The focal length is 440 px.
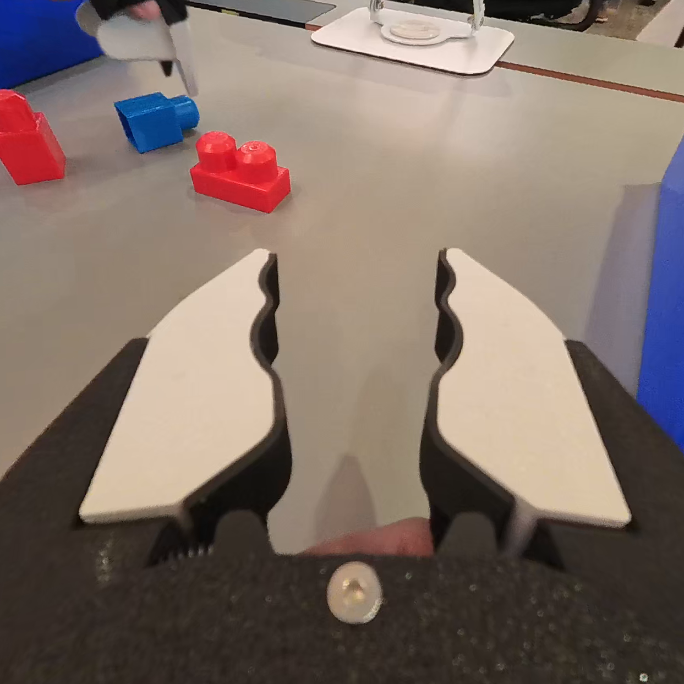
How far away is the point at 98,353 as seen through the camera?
0.772ft

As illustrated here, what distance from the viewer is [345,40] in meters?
0.496

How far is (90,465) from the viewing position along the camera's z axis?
7.1cm

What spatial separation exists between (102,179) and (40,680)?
0.354m

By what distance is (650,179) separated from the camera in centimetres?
32.4

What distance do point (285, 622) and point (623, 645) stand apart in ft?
0.114

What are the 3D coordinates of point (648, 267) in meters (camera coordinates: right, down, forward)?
(0.194, -0.049, 0.267)

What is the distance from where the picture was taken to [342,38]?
50.0 centimetres

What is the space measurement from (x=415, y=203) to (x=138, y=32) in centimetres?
21.8

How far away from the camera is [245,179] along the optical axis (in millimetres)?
291

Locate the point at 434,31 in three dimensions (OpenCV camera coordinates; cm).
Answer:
(11.7, -38.8, 49.7)

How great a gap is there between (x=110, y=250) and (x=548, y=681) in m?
0.303

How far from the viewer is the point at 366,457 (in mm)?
201

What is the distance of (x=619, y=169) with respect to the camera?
0.332 meters

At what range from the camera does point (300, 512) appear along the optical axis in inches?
7.41

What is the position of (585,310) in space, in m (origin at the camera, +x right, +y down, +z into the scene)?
(0.140, -0.021, 0.248)

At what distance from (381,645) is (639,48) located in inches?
27.35
